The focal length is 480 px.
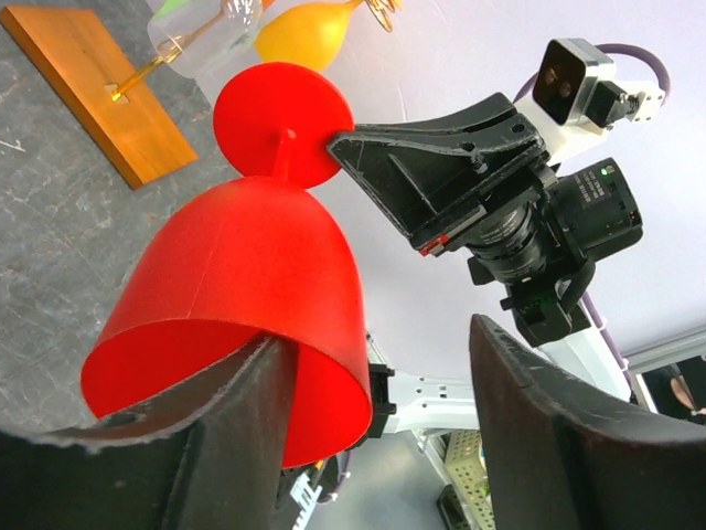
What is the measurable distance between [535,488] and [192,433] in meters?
0.06

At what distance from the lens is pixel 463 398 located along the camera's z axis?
21.82 inches

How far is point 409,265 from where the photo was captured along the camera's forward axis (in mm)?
829

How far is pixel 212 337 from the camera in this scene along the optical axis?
0.13m

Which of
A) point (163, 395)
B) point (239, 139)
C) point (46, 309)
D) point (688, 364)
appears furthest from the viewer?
point (688, 364)

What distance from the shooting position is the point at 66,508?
4.9 centimetres

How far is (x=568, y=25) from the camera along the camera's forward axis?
634mm

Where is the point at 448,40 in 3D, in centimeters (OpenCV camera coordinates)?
(14.0, -32.9, 68.8)

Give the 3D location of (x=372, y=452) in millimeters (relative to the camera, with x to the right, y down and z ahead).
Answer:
(32, 299, 759)

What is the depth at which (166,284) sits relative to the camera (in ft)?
0.42

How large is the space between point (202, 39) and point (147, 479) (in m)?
0.46

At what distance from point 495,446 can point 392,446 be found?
0.75 m

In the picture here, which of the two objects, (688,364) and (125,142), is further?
(688,364)

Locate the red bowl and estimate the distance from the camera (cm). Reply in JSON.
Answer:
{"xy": [248, 265], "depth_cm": 13.1}

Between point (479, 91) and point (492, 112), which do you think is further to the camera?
point (479, 91)

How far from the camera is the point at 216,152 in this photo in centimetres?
74.4

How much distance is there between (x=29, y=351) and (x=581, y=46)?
1.548ft

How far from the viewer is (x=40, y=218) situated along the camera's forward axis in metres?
0.47
